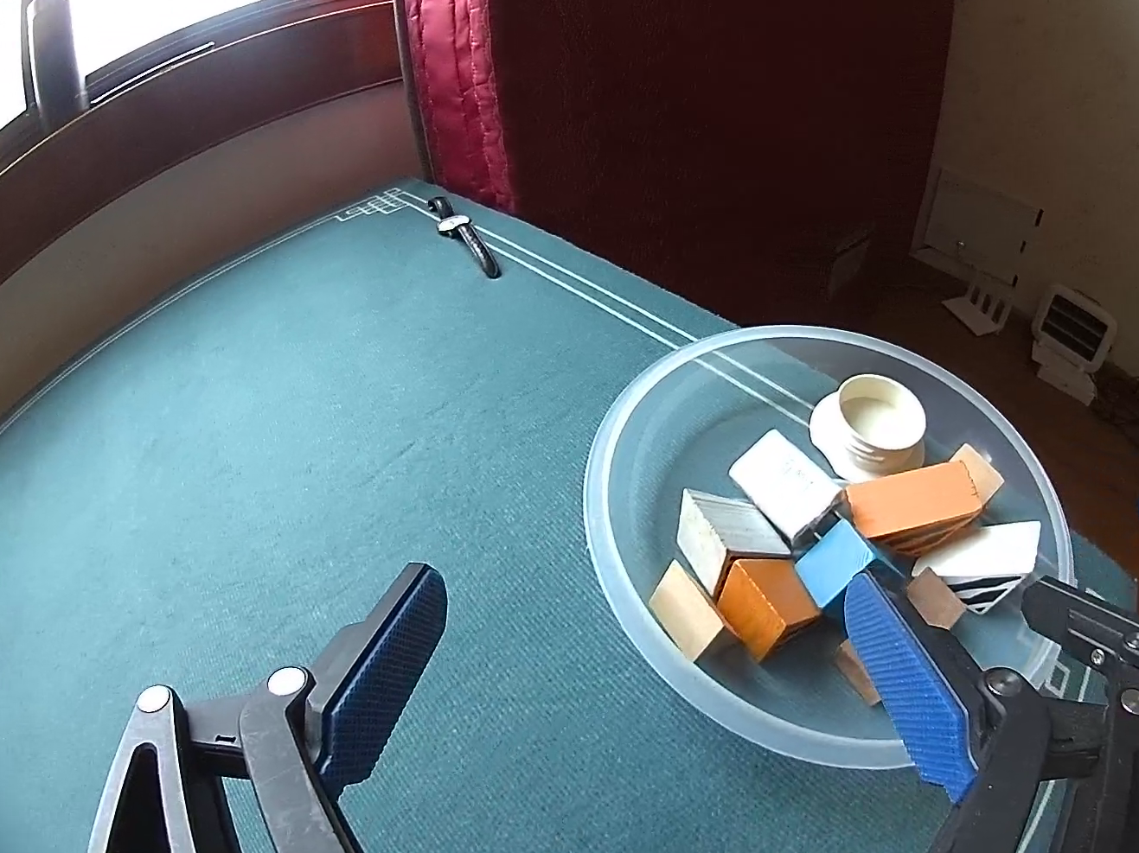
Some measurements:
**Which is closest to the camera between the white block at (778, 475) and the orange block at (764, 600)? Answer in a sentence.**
From the camera's viewpoint, the closer of the white block at (778, 475) and the orange block at (764, 600) is the orange block.

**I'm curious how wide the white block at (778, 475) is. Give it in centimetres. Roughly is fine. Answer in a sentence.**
To fit around the white block at (778, 475), the fingers should spread 3 cm.

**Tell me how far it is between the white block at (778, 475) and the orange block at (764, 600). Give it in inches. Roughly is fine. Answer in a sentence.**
The estimated distance from the orange block at (764, 600) to the white block at (778, 475) is 3 in.

